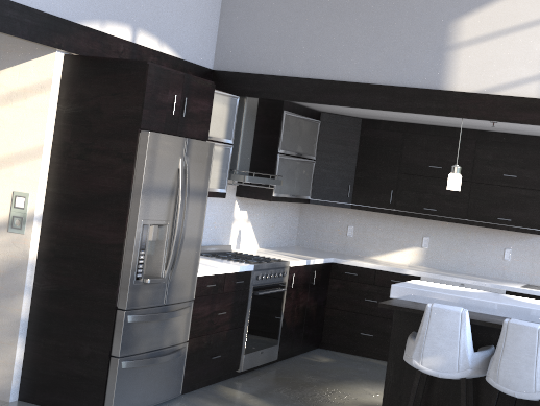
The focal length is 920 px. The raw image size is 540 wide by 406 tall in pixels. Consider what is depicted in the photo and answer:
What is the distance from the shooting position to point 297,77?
23.9ft

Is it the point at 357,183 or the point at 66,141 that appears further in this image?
the point at 357,183

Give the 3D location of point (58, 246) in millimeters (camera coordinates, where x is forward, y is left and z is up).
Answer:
(5850, 1308, -270)

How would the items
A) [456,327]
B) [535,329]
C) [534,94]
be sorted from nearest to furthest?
[535,329]
[456,327]
[534,94]

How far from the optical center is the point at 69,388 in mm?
5788

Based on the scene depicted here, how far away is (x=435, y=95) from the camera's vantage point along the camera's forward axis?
22.4ft

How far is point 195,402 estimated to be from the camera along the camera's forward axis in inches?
252

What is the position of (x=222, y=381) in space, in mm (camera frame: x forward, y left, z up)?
(7106, 356, -1351)

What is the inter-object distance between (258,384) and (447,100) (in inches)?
102

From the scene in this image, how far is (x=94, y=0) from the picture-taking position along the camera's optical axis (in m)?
6.06

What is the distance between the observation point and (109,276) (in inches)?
224

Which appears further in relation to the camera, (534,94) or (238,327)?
(238,327)

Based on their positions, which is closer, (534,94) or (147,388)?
(147,388)

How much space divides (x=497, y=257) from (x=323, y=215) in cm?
186

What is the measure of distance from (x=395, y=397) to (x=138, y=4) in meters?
3.26

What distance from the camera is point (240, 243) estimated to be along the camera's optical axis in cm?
857

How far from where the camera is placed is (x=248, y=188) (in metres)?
8.29

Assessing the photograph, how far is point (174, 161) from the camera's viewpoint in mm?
5904

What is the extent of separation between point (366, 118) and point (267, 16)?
6.97 ft

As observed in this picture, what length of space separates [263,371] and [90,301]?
2306 mm

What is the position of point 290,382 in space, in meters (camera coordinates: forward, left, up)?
(7.34, -0.16, -1.41)

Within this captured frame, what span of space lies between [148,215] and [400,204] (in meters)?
3.84

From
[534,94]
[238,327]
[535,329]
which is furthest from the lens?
[238,327]
